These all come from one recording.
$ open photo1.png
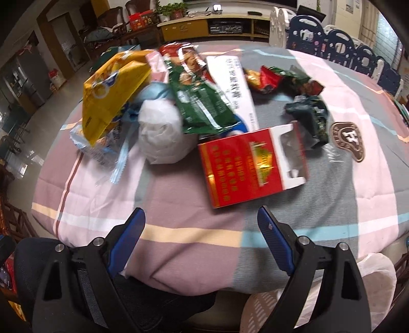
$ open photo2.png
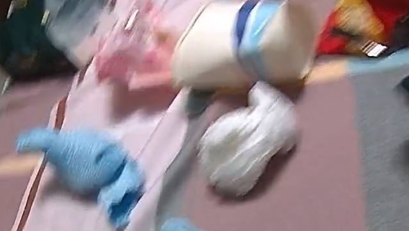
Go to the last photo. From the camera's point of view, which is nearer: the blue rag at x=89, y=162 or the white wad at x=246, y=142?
That's the white wad.
